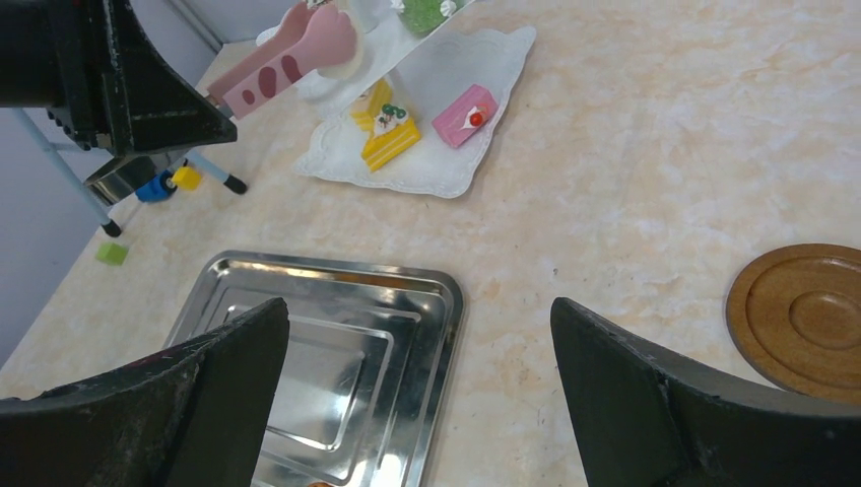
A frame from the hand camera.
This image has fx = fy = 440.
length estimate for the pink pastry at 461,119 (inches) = 2.7
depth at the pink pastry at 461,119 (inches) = 18.3
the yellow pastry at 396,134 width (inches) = 2.6
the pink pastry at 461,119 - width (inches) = 1.6
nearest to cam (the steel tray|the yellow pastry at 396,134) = steel tray
